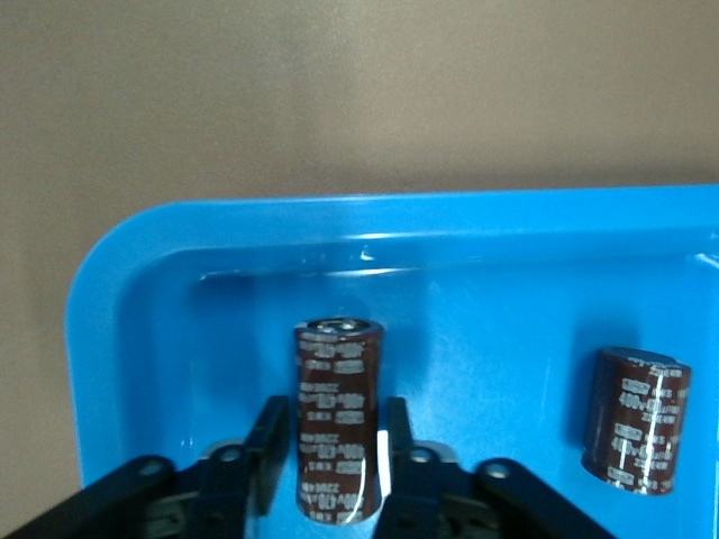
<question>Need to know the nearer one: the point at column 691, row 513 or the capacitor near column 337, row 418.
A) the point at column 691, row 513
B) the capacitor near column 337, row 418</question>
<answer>B) the capacitor near column 337, row 418</answer>
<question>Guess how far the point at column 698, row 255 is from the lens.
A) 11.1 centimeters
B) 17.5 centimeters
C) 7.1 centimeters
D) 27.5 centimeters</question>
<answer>B) 17.5 centimeters</answer>
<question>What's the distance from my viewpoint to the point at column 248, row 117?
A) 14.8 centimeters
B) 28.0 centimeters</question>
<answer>A) 14.8 centimeters</answer>
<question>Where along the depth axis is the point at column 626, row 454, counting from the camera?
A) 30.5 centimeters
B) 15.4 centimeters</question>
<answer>B) 15.4 centimeters</answer>
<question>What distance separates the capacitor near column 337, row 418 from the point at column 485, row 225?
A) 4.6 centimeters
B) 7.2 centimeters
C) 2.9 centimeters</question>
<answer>B) 7.2 centimeters</answer>
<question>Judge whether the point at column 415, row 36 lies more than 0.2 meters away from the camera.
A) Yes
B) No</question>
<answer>B) No</answer>
